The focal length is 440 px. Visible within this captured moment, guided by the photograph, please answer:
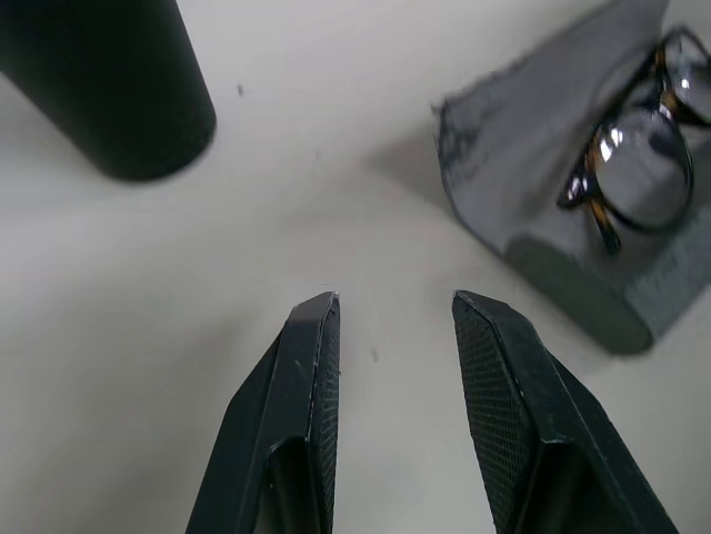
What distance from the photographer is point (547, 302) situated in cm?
16.9

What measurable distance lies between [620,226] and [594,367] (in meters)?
0.055

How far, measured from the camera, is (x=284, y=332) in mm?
79

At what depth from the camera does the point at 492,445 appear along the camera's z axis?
77mm

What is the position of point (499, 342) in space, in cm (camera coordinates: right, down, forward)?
(2.5, 1.3, 7.5)

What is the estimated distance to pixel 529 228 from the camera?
16.8 centimetres

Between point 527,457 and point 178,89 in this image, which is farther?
point 178,89

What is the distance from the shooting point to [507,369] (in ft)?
0.230

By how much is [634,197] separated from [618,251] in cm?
3.3

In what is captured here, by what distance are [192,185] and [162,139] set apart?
2.4 centimetres

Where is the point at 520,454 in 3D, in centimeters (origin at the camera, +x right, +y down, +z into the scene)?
(2.4, 2.7, 6.4)

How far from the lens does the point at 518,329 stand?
78mm

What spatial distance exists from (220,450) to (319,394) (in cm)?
1.7

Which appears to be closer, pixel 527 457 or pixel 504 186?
pixel 527 457

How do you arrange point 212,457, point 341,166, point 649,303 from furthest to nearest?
point 341,166
point 649,303
point 212,457

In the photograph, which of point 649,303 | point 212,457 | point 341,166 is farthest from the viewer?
point 341,166

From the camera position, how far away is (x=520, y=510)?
2.60 inches

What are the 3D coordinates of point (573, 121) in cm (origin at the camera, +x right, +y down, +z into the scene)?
(9.6, -6.5, 19.2)

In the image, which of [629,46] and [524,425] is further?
[629,46]

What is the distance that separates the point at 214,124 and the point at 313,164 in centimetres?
5.6

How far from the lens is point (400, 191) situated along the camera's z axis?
18.8 cm

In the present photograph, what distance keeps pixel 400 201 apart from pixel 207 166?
9.2 centimetres

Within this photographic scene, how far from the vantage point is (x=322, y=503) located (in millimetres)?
68
